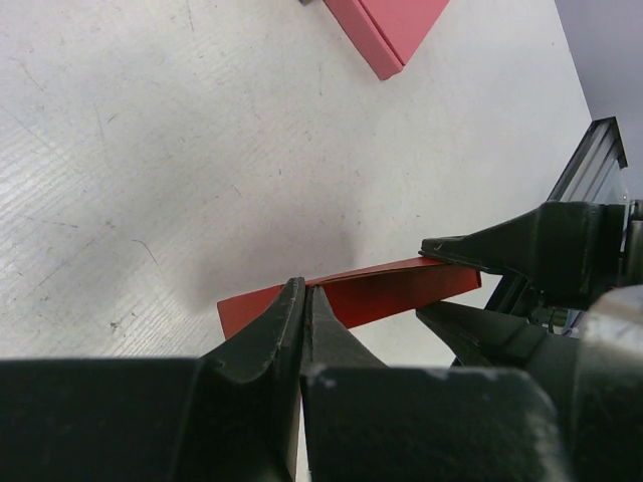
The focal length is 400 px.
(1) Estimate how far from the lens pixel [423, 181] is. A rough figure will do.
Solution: Approx. 0.37 m
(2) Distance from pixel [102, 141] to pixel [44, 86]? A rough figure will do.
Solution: Approx. 0.04 m
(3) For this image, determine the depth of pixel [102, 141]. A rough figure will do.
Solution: Approx. 0.22 m
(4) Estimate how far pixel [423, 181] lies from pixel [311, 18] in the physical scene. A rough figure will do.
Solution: Approx. 0.17 m
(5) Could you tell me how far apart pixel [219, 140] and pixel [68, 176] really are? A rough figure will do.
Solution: Approx. 0.09 m
